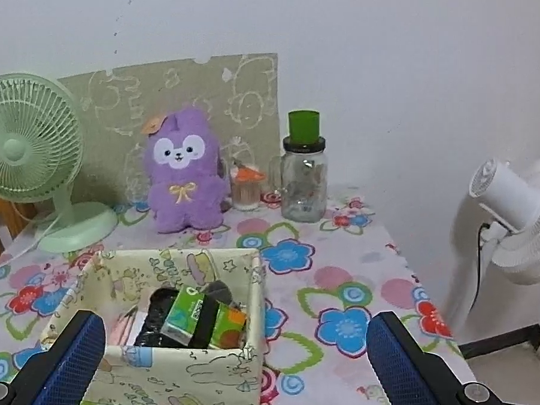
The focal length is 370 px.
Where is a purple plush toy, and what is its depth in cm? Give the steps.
Location: (185, 193)
Opposite edges: (147, 173), (217, 166)
Span in pixels = sqrt((217 - 147)^2 + (173 - 166)^2) = 70 px
Physical span ≈ 12.6 cm
Depth = focal length * physical span / span in pixels = 370 * 12.6 / 70 = 66.6 cm
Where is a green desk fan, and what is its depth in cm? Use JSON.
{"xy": [23, 148], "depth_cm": 47.9}
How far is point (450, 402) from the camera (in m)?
0.067
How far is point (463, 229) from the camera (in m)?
0.819
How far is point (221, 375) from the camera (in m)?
0.282
